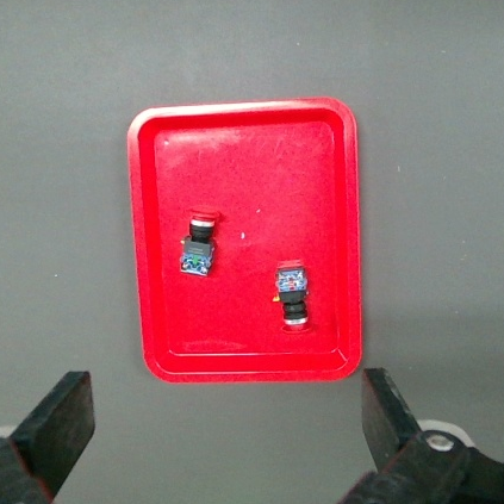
Prompt: How far forward along the gripper's pointing direction does the red tray at x=272, y=166 sit relative to the gripper's fingertips?
Response: 40.3 centimetres

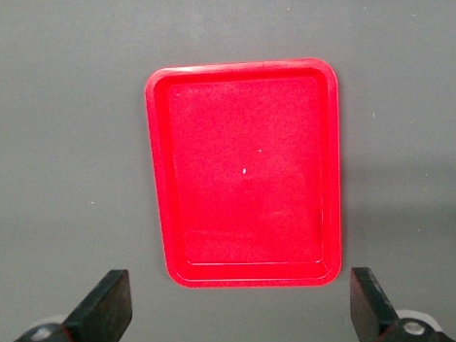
Prompt: How far forward along the gripper's pointing direction does the red tray at x=244, y=132 sit relative to the gripper's fingertips?
Response: 39.2 centimetres

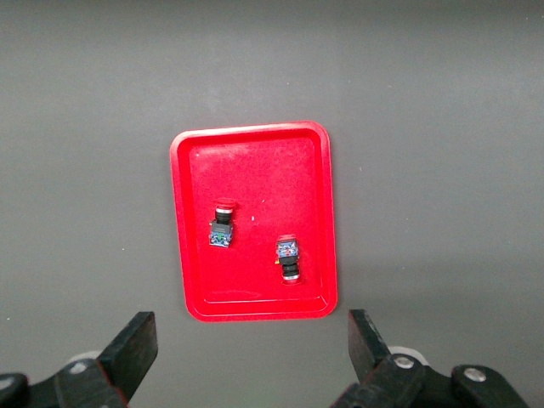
Prompt: How far forward along the gripper's pointing direction does the red tray at x=269, y=167 sit relative to the gripper's fingertips?
Response: 41.4 centimetres

